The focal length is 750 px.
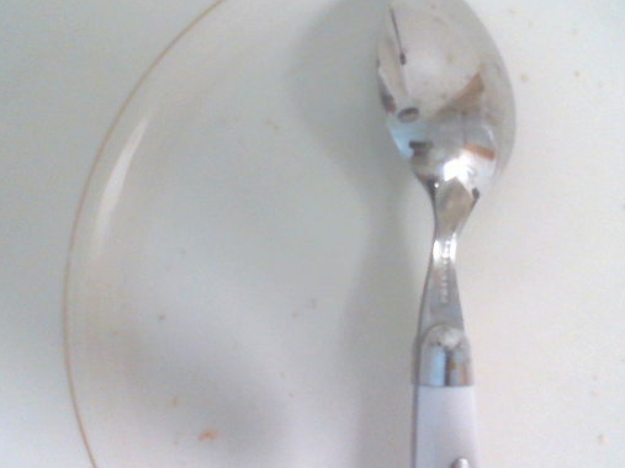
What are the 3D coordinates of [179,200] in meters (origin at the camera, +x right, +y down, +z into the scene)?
(-0.031, -0.008, 0.171)

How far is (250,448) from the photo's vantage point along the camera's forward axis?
17.3cm

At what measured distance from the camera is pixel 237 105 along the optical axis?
172mm

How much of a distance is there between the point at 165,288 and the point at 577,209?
0.315 ft

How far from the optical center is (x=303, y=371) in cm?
17.4

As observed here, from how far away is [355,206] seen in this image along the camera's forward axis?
17.4 cm

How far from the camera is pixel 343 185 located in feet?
0.569

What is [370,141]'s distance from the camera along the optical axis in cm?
17.4

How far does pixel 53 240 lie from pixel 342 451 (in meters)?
0.081

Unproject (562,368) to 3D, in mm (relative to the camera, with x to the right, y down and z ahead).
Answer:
(57, 31, 173)

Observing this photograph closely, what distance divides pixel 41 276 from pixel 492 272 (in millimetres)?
101

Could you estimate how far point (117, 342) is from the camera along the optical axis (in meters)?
0.170

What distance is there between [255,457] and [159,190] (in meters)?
0.065

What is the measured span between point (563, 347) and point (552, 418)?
16mm

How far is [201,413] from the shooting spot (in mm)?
172

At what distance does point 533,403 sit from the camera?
0.567 feet

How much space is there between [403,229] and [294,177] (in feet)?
0.093

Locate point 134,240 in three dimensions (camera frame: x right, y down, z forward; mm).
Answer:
(-41, 2, 171)
